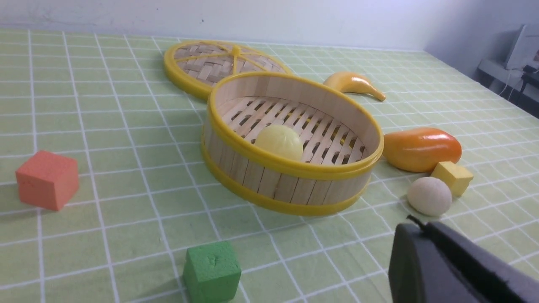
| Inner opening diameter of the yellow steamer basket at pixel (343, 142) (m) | 0.21 metres |
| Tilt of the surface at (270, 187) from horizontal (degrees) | 88° |
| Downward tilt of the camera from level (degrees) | 34° |
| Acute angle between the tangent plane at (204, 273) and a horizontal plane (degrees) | 4° |
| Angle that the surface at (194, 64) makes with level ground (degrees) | 14° |
